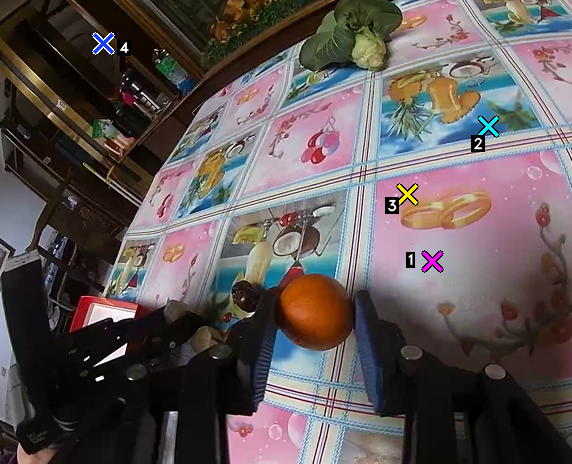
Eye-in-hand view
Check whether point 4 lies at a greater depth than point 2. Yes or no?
Yes.

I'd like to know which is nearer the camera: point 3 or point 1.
Looks like point 1.

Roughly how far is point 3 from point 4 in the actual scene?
Approximately 2359 mm.

